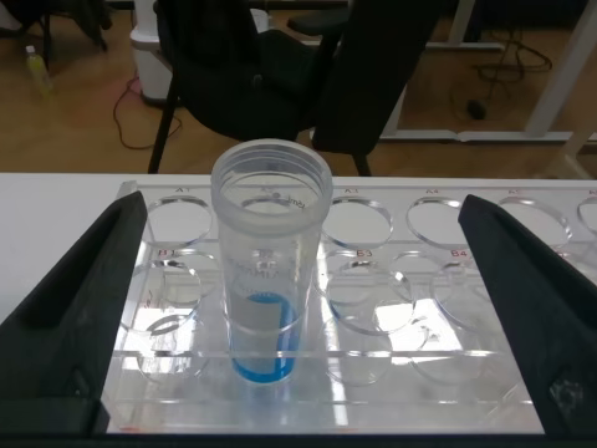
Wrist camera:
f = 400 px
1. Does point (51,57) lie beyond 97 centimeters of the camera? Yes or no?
yes
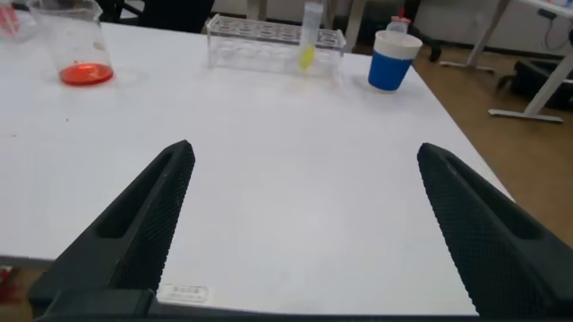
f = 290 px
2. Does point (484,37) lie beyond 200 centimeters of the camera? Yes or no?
yes
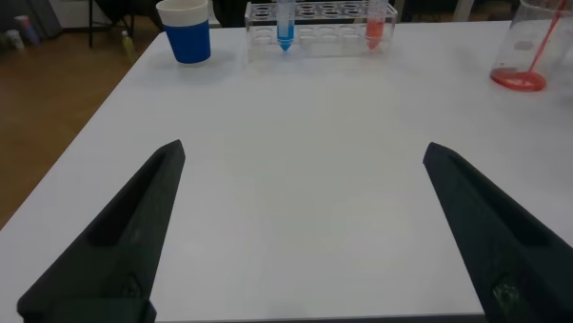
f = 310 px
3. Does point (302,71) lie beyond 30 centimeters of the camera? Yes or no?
yes
